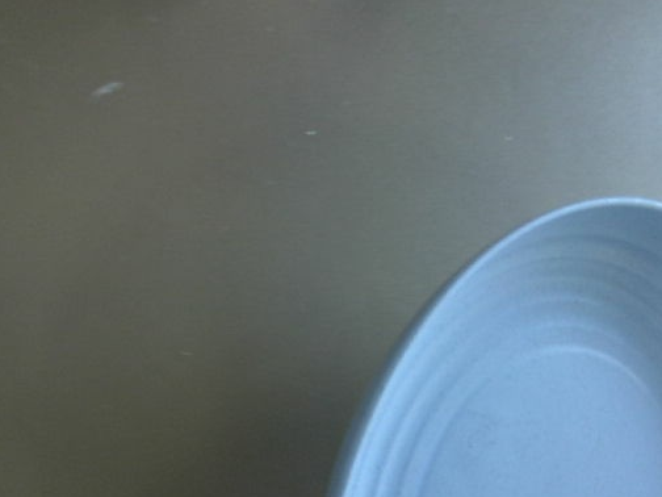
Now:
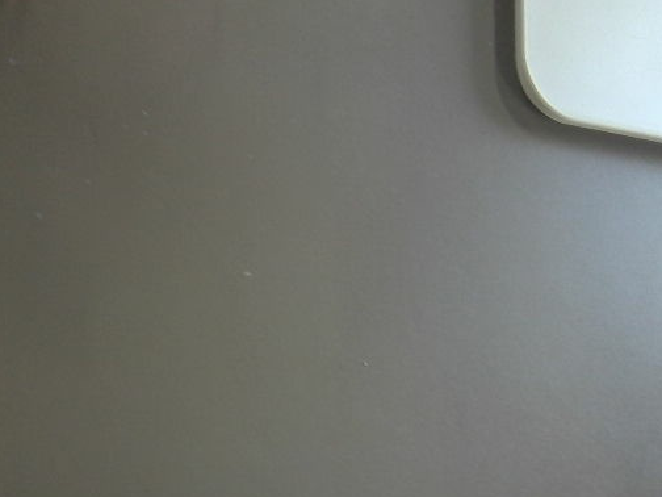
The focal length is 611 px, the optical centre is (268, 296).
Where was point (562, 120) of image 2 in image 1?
out of view
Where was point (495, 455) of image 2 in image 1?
out of view
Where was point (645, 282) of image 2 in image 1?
out of view
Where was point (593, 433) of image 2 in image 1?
out of view
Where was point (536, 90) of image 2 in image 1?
out of view
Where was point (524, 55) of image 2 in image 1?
out of view
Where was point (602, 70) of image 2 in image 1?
out of view
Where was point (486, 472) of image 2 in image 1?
out of view
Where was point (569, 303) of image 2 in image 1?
out of view
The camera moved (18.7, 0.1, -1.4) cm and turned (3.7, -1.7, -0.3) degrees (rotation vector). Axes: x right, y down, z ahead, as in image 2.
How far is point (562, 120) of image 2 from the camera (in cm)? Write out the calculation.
Match in image 1: out of view, so can't triangulate
Depth by eye ≈ 35.2 cm
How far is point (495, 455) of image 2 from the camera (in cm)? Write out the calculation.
Match in image 1: out of view, so can't triangulate
Depth by eye ≈ 32.6 cm
